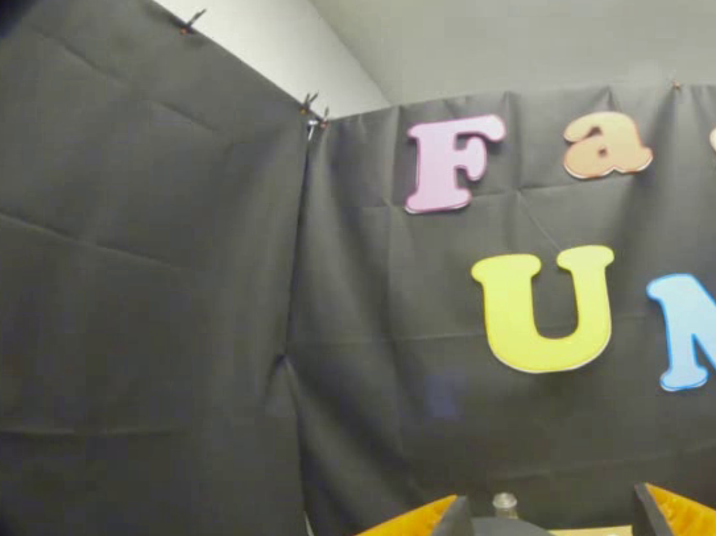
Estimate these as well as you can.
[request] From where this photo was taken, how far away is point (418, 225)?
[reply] ~1175 mm
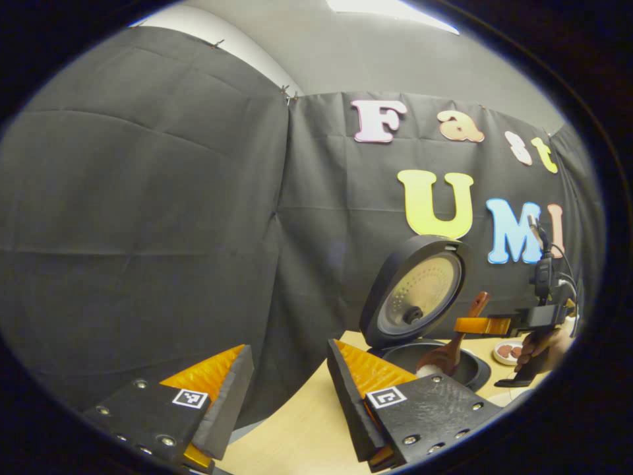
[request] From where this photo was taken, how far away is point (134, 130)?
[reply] ~344 mm
